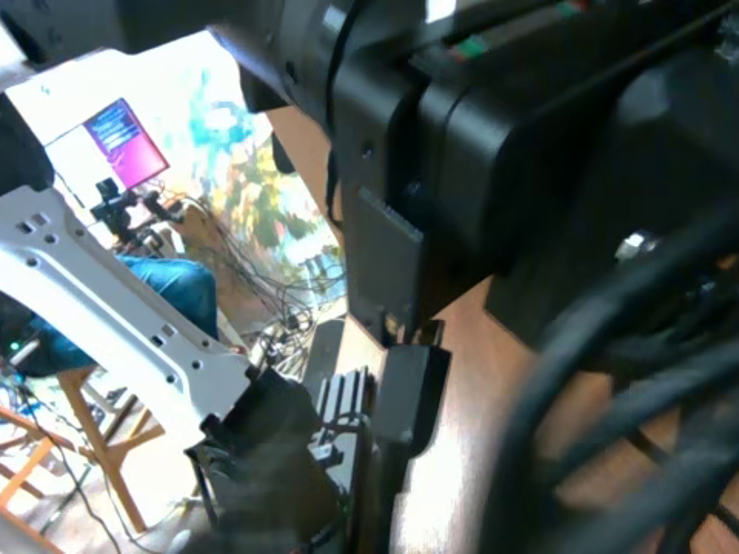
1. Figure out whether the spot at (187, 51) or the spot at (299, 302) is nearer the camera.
The spot at (187, 51)
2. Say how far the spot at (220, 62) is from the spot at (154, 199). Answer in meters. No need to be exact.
Approximately 0.7 m
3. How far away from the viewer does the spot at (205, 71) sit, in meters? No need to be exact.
Approximately 2.3 m
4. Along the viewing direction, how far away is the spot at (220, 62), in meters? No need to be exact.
Approximately 2.3 m
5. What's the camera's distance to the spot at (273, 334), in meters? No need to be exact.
Approximately 2.5 m
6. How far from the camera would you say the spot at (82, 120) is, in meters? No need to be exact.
Approximately 2.2 m
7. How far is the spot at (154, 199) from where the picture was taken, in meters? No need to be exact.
Approximately 2.1 m
